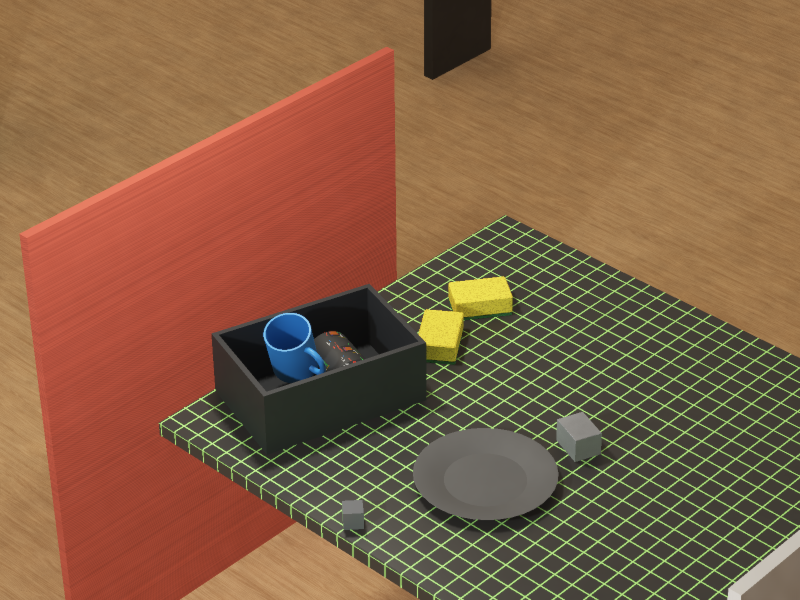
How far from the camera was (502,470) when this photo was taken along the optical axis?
364.8 centimetres

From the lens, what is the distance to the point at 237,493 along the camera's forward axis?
4515mm

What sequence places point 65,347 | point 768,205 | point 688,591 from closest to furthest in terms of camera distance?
point 688,591, point 65,347, point 768,205

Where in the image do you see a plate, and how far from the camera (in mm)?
(485, 474), 3640 mm

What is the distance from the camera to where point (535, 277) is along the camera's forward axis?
13.488ft

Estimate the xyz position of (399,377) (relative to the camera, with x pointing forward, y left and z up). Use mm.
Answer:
(3753, 1, -129)

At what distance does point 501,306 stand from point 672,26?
2690 mm

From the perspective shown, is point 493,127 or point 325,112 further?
point 493,127

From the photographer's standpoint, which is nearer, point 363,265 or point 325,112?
point 325,112

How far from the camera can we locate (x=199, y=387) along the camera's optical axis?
4293 millimetres

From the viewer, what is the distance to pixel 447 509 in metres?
3.55

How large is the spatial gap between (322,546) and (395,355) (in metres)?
1.02

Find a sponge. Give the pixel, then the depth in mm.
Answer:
[442,335], 3898 mm

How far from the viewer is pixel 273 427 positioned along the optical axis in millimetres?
3670

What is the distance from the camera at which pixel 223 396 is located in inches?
149.90

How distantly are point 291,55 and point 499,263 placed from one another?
7.739 ft

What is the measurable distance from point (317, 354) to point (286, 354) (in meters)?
0.05

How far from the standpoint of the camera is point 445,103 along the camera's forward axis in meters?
6.14

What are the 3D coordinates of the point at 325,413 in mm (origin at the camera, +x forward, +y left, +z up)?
(3711, 123, -187)
